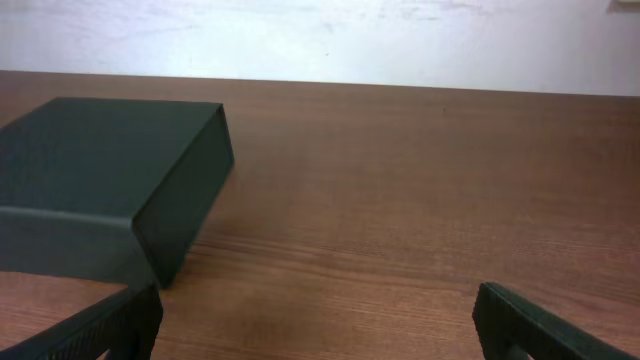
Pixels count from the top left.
Prompt: Straight-line distance, the spot at pixel (305, 56) to the spot at pixel (147, 135) in cm? No need to be exact. Answer in JSON.
Response: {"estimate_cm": 36}

Prompt: How far is the spot at pixel (566, 36) from me, looking through this camera in cm? No need to be exact. Answer in JSON.
Response: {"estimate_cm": 50}

Prompt: What distance is the spot at pixel (17, 23) from the camera at in cm? No need to be exact. Answer in JSON.
Response: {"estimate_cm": 62}

Prompt: distance from camera to the spot at pixel (469, 37) in cm? No need to be exact. Answer in JSON.
Response: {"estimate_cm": 53}

Prompt: The spot at pixel (425, 106) and the spot at pixel (147, 135): which is further from the camera? Answer in JSON.
Response: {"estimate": "spot at pixel (425, 106)"}

Prompt: Order the spot at pixel (533, 234) and the spot at pixel (305, 56) by distance to the camera: which is closest? Answer in JSON.
Response: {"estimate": "spot at pixel (533, 234)"}

